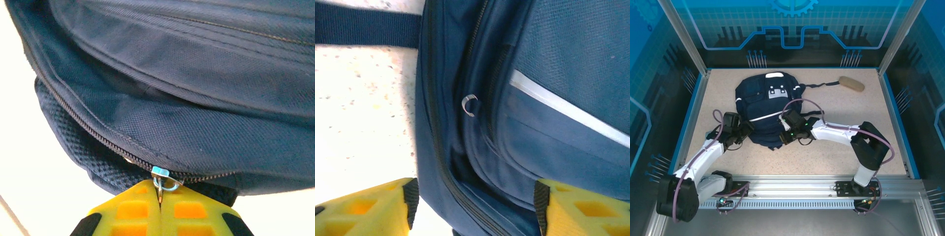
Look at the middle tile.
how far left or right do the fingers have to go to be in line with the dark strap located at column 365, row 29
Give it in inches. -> 2.9 inches to the left
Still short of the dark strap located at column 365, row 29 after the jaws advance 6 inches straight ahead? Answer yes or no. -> No
